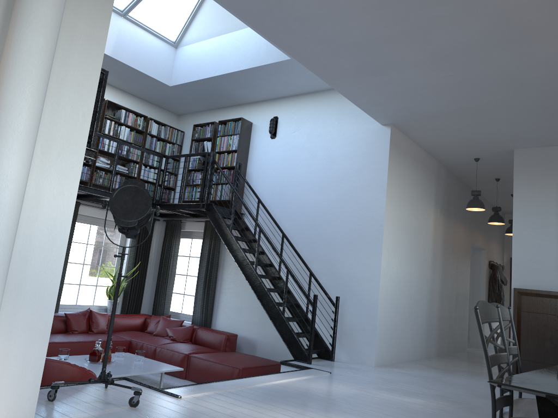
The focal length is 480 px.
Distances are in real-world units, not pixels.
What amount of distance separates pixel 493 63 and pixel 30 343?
465 centimetres

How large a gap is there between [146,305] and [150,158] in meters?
2.74

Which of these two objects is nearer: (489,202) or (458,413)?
(458,413)

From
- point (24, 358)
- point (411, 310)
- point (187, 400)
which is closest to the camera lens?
point (24, 358)

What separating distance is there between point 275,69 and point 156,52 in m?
2.23

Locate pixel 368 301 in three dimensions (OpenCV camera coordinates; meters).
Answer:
(1.21, 1.50, 6.49)

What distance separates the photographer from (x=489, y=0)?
12.6 ft

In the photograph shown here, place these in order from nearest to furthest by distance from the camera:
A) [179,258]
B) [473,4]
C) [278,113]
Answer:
[473,4], [278,113], [179,258]

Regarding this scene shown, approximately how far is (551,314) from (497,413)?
9.50ft

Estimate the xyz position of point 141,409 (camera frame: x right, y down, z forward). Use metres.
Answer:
(-0.92, 1.48, 3.24)

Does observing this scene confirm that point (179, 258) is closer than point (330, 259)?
No

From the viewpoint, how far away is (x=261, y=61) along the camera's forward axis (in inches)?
279

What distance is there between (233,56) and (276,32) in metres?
2.89

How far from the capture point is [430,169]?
8.15 metres

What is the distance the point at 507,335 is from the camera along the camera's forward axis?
11.9 meters

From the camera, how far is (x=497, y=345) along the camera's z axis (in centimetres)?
228

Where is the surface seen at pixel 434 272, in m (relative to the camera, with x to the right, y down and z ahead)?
(2.62, 1.40, 8.15)

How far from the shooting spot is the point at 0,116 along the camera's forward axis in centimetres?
241

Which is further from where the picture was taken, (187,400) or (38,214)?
(187,400)

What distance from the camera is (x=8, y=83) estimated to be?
8.03 feet

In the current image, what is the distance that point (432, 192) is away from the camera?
820cm

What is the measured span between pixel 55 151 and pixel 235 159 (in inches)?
209

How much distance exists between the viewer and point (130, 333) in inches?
308
